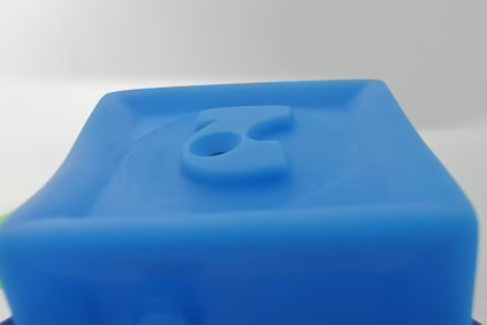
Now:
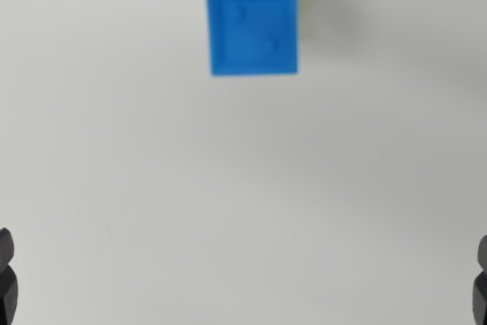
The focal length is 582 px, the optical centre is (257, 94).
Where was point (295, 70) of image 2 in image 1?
out of view
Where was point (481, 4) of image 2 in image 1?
[442, 110]
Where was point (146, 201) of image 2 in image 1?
out of view
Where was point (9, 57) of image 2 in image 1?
out of view
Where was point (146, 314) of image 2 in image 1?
out of view
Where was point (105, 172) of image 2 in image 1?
out of view
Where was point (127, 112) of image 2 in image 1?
out of view
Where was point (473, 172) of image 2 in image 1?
out of view
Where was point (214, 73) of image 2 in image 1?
out of view
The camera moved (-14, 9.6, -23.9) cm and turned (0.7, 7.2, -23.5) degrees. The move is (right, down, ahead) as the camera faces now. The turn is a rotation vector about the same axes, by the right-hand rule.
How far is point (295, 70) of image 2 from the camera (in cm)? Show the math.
Same point in image 1: out of view, so can't triangulate
Estimated depth: about 35.5 cm
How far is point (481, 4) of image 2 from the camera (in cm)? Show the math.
Same point in image 1: (442, 110)
Lens distortion: small
With the camera's turn undone = (442, 110) rotated by (-0.7, -7.2, 23.5) degrees = (344, 172)
Shift in y = 172 - 4 = 168 px
Pixels from centre = 172 - 94 = 78 px
Depth = (focal length * move down - pixels from centre * move ahead) / shift = (582 * 9.6 - 78 * (-23.9)) / 168 = (5587.2 - (-1864.2)) / 168 = 7451.4 / 168 = 44.4 cm
